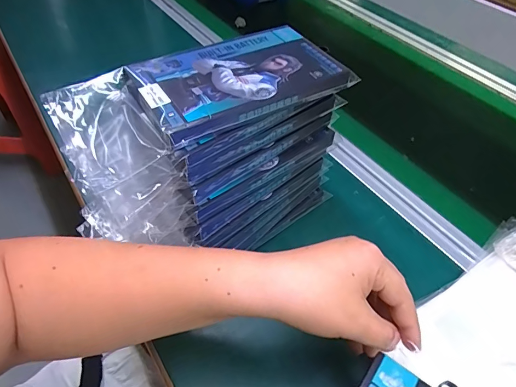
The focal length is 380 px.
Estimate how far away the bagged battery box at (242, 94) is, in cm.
31.8
